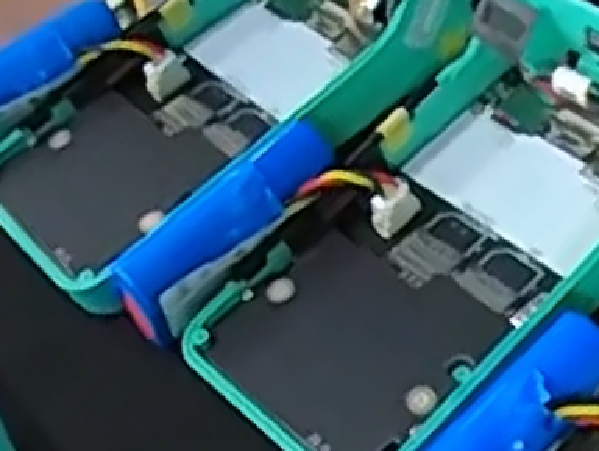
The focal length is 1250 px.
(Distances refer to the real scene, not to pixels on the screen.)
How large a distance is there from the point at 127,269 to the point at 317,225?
0.172 ft

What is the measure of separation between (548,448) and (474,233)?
7.9cm

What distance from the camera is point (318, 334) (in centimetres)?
33.4

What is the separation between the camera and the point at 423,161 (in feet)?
1.18

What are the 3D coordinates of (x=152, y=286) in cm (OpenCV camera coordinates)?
(-3.8, 1.6, 33.1)

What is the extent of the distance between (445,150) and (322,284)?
5.6 cm

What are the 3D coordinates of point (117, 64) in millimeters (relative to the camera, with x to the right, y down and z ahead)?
(-58, -51, 400)

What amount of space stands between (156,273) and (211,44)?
11.2 centimetres

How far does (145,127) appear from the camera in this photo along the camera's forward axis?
1.301 feet

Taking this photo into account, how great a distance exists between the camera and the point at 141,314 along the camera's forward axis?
339mm

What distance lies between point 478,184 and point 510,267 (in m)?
0.03

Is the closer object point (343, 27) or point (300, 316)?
point (300, 316)

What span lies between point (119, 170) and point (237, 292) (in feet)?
0.26

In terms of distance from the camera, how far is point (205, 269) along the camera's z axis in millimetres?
331

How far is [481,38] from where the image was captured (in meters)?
0.35

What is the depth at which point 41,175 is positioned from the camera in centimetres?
40.2

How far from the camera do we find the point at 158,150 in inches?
15.56

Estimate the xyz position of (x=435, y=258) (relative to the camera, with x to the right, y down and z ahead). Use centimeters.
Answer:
(3.7, 0.9, 33.7)

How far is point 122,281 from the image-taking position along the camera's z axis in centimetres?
33.2
